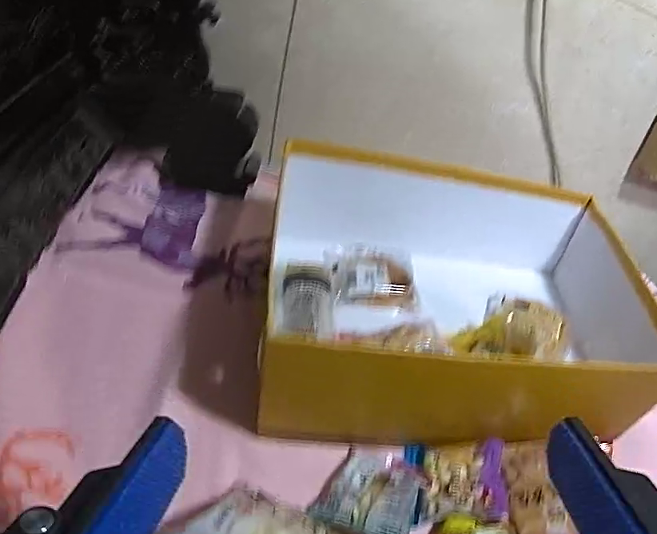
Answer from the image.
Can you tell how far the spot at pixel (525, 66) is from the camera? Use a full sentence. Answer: The z-distance from the camera to the spot at pixel (525, 66) is 504 millimetres.
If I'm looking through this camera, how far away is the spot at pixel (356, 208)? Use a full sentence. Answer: From where the picture was taken, the spot at pixel (356, 208) is about 475 millimetres away.
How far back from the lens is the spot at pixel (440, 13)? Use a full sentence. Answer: The distance from the camera to the spot at pixel (440, 13) is 474 millimetres.
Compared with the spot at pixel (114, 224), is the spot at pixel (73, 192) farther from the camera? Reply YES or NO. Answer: NO
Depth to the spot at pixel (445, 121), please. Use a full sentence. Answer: The photo places the spot at pixel (445, 121) at a depth of 563 millimetres.
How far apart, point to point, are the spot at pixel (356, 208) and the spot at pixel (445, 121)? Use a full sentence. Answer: The estimated distance from the spot at pixel (445, 121) to the spot at pixel (356, 208) is 184 millimetres.
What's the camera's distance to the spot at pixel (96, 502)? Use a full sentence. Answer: The z-distance from the camera to the spot at pixel (96, 502) is 77 millimetres.
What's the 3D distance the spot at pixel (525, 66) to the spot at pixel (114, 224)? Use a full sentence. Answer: The actual distance between the spot at pixel (525, 66) and the spot at pixel (114, 224) is close to 484 millimetres.
